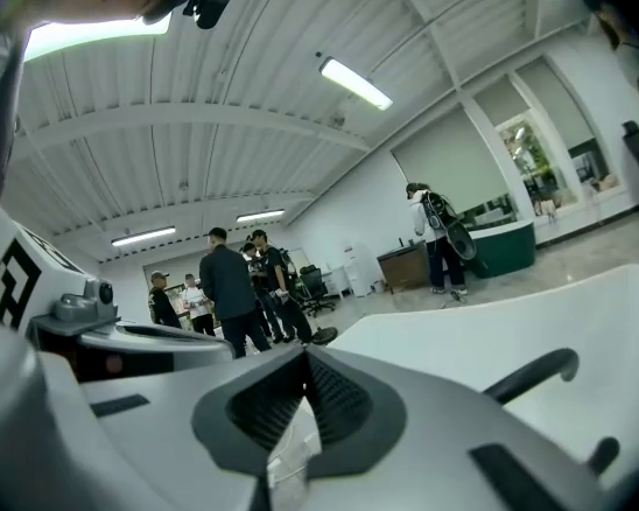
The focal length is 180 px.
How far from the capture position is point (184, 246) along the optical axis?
3.800 metres

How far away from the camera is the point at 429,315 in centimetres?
78.2

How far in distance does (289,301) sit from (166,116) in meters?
2.423

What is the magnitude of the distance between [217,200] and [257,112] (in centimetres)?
187.1

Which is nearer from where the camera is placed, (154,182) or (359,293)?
(154,182)

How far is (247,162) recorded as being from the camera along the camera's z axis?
7.900 ft

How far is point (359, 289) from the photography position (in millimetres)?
3805

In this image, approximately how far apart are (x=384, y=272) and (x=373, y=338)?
2.437 meters

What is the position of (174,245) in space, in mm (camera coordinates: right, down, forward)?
(-3662, -262, 3639)

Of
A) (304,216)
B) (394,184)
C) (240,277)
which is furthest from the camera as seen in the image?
(304,216)

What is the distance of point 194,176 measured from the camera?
2.088 metres

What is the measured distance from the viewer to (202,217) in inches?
127.87

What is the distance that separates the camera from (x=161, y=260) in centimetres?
343.9

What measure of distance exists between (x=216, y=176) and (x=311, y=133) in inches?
62.26

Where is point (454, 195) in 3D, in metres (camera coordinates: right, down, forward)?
(2.302, -1.017, 2.551)

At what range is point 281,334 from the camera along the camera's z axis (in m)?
2.808

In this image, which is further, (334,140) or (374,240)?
(374,240)

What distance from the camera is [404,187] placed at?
3.075 m

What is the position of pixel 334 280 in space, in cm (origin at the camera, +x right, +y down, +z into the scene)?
(35.7, 61.1, 425.7)

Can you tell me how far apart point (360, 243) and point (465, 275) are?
7.429ft

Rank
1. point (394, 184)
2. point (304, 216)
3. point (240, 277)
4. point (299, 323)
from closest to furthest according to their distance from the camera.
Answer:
point (240, 277) → point (299, 323) → point (394, 184) → point (304, 216)

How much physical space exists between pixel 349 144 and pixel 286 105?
1256 millimetres
